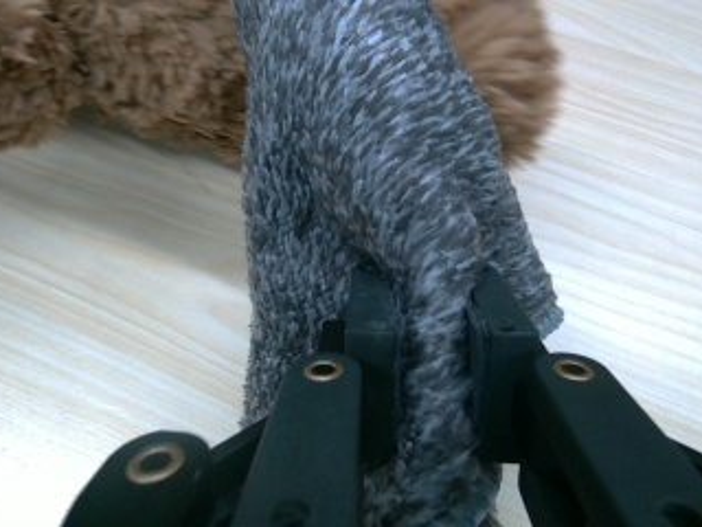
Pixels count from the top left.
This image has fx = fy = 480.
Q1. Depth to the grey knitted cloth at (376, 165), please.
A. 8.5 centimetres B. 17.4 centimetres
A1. A

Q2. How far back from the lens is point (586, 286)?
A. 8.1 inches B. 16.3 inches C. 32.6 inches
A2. A

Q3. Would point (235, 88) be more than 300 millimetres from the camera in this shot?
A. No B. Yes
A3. A

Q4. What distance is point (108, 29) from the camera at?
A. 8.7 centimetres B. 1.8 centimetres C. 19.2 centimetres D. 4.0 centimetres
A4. C

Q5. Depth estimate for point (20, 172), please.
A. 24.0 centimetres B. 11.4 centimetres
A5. A

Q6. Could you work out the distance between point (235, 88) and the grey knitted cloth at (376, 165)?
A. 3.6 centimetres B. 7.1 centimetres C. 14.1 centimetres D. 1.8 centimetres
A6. C

